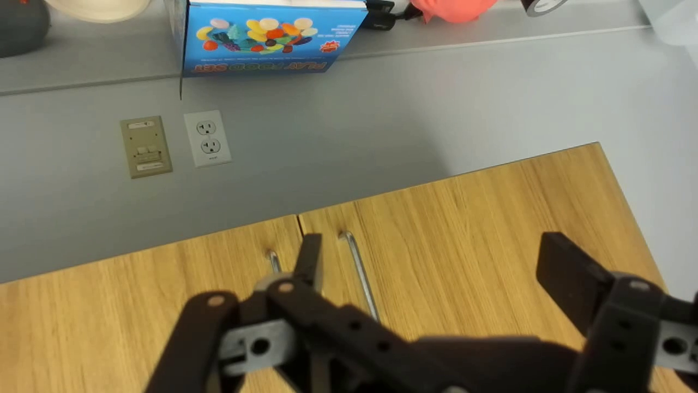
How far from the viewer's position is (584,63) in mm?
1144

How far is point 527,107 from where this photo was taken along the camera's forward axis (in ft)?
3.43

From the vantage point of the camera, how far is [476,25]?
1.04m

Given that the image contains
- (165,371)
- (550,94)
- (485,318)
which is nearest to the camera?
(165,371)

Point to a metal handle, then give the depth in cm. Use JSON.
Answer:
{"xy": [360, 273], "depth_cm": 41.1}

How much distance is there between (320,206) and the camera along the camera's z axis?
83.0 cm

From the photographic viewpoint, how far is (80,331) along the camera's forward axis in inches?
13.22

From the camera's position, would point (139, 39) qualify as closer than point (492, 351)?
No

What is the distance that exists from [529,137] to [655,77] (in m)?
0.55

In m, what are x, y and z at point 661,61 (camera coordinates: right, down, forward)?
(0.971, -0.424, 1.251)

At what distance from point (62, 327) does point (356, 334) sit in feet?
1.16

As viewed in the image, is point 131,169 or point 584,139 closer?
point 131,169

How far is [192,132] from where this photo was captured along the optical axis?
78.2 centimetres

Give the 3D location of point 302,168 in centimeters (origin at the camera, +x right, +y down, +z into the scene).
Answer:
(-9.9, -5.9, 83.6)

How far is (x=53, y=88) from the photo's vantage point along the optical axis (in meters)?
0.72

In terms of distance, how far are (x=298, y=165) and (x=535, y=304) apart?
527 millimetres

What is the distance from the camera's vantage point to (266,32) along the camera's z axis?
616 mm

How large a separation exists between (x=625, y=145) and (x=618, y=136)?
32 millimetres
